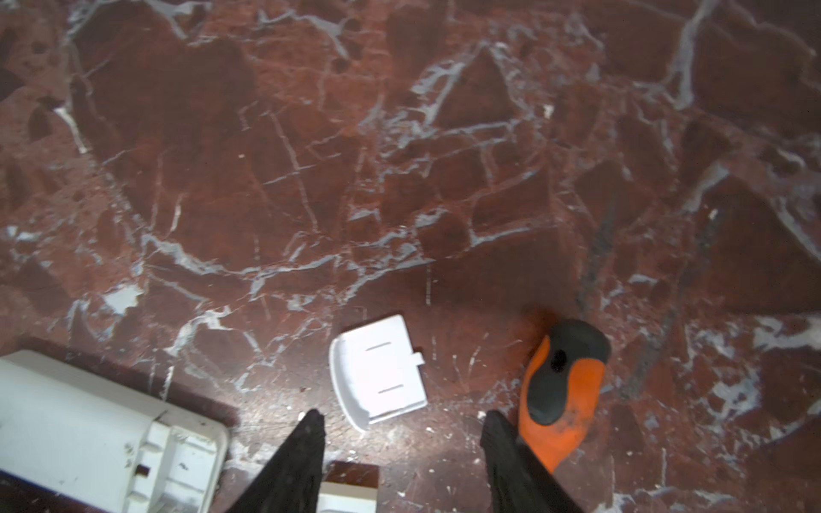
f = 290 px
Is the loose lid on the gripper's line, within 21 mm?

No.

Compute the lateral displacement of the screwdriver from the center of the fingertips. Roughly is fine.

78 mm right.

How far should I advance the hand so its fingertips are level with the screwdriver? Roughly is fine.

~33 mm.

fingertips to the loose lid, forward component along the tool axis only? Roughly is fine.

~54 mm.

